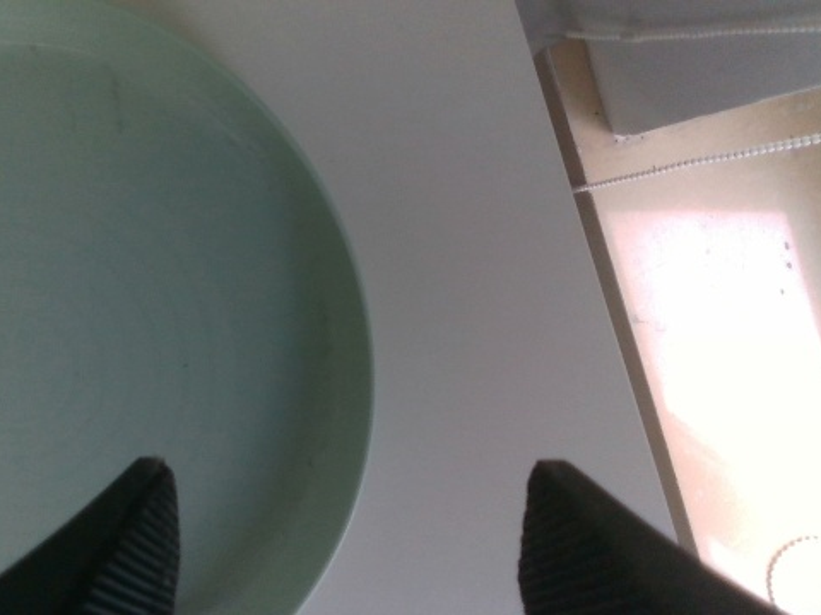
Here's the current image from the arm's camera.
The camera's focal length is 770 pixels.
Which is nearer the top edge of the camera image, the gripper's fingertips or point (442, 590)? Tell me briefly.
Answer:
The gripper's fingertips are nearer the top of the camera image than point (442, 590).
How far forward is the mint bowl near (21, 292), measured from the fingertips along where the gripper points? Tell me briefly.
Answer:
85 millimetres ahead.
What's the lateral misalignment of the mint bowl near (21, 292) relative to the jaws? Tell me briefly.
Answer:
That's 81 millimetres to the left.
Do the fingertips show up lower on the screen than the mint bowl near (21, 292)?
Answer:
Yes.
